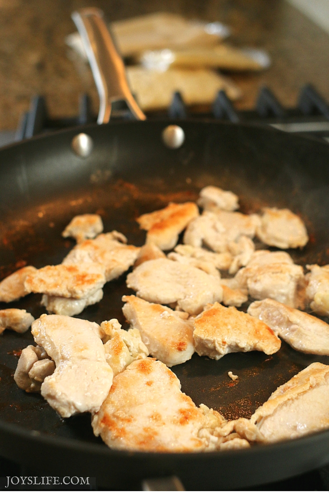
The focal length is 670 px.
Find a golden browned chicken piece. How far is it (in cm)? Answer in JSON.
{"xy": [158, 414], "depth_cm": 43.0}
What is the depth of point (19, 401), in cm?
45.7
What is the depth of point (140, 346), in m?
0.48
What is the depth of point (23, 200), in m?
0.61
